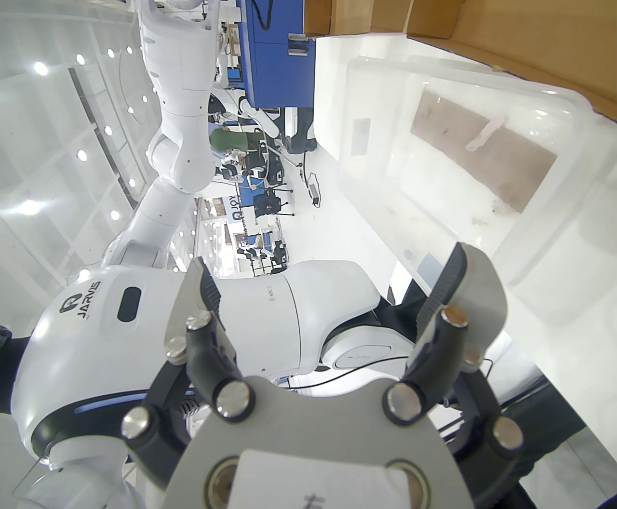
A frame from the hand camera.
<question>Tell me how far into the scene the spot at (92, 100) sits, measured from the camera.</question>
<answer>376.5cm</answer>
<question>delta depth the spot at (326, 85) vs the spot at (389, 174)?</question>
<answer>17.0cm</answer>
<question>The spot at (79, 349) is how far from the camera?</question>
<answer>26.6cm</answer>
